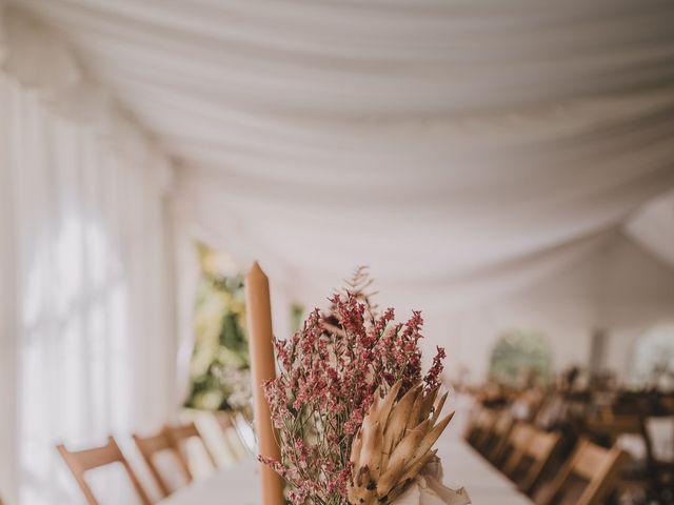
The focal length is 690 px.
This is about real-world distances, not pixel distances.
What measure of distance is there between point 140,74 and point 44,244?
794 millimetres

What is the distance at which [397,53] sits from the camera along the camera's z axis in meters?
2.47

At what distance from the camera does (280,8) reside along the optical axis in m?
2.07

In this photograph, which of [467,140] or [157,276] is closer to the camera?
[467,140]

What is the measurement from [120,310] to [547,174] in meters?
2.57

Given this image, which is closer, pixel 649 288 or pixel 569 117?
pixel 569 117

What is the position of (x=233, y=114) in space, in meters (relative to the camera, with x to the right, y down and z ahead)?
(-0.48, -0.64, 3.16)

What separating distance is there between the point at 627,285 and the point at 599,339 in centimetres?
106

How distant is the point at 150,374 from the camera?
4211 millimetres

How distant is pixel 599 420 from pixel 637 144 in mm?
2723

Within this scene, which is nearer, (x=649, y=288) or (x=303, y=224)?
(x=303, y=224)

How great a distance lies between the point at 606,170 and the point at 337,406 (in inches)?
145

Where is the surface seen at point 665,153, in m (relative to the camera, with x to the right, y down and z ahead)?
(1.94, -0.59, 4.06)

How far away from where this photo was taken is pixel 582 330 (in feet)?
39.1

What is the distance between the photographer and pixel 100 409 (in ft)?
11.3

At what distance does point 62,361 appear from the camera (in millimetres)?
2996

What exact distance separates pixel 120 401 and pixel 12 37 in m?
2.20

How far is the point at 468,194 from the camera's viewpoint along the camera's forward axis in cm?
435

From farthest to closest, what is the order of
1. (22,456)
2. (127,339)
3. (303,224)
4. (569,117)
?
(303,224)
(127,339)
(569,117)
(22,456)

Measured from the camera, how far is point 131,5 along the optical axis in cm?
206

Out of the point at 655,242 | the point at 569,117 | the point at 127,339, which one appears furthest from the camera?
the point at 655,242

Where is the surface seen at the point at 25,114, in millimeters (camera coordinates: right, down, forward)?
(-1196, -532, 2641)

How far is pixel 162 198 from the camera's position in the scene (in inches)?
177
